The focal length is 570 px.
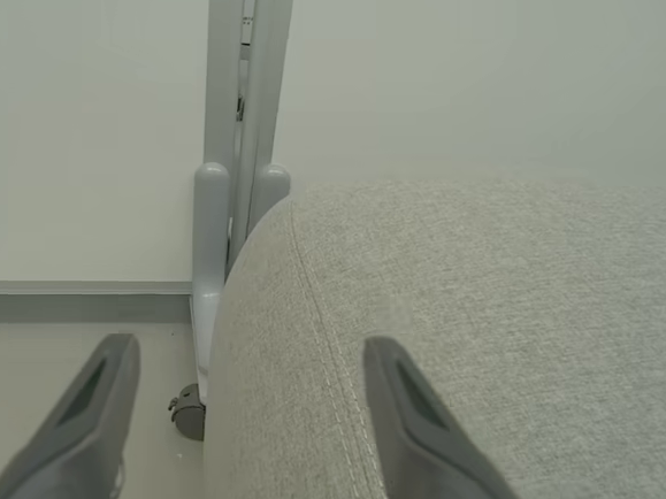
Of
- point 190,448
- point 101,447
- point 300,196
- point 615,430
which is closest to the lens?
point 101,447

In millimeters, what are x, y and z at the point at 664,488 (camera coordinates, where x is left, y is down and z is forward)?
(-96, 70, 177)

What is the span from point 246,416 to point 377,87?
0.447m

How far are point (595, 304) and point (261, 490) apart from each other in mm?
157

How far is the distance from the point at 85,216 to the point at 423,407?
1.972 feet

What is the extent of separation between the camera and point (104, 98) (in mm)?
559

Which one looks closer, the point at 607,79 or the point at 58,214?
the point at 58,214

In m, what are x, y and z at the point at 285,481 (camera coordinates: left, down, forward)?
(0.018, 0.090, 0.213)

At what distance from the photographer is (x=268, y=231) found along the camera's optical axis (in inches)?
14.40

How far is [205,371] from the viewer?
58.0 cm

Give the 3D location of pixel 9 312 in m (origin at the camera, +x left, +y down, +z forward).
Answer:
(0.424, 0.080, 0.681)

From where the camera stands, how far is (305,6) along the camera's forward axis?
57.0cm

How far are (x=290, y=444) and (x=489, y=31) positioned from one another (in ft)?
1.743

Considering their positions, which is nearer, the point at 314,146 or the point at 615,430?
the point at 615,430

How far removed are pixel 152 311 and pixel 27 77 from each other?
0.329m

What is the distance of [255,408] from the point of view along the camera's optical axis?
26.0cm

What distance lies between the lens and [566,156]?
0.732 metres

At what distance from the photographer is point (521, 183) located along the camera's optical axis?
0.364m

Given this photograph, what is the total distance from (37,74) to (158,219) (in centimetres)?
19.6

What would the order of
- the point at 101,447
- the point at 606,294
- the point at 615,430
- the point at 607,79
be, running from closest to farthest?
1. the point at 101,447
2. the point at 615,430
3. the point at 606,294
4. the point at 607,79

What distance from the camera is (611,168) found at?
757 millimetres

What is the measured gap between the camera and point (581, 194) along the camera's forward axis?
1.157 ft

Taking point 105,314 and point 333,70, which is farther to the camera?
point 105,314
